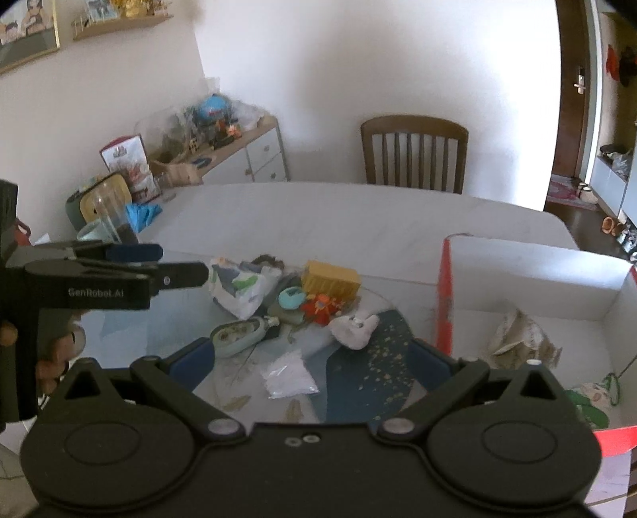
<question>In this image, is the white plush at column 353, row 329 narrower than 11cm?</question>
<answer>yes</answer>
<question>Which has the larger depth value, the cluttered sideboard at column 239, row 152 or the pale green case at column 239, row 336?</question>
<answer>cluttered sideboard</answer>
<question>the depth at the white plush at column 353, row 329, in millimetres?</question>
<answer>329</answer>
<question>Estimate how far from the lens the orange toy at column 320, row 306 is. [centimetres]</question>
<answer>37.0</answer>
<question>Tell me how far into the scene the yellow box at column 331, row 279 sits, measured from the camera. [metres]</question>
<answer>0.371</answer>
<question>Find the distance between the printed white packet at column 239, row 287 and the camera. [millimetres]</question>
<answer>371</answer>
